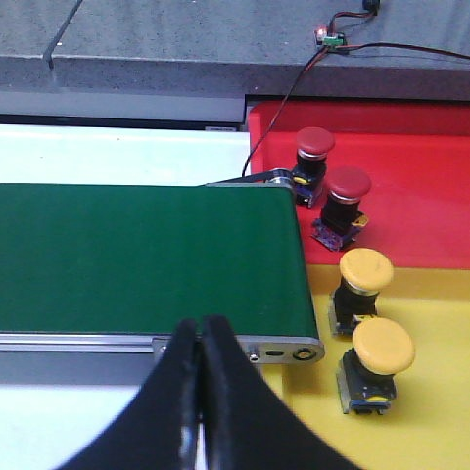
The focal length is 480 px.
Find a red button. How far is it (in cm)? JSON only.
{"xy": [314, 141], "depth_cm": 45.5}
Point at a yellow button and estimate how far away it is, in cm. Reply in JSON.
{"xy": [382, 343], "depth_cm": 30.4}
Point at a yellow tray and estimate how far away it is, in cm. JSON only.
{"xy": [451, 416], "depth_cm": 34.9}
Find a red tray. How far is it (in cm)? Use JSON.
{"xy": [439, 162], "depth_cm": 55.1}
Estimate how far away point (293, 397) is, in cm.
36.0
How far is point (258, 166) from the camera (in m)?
0.50
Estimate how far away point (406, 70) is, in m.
0.52
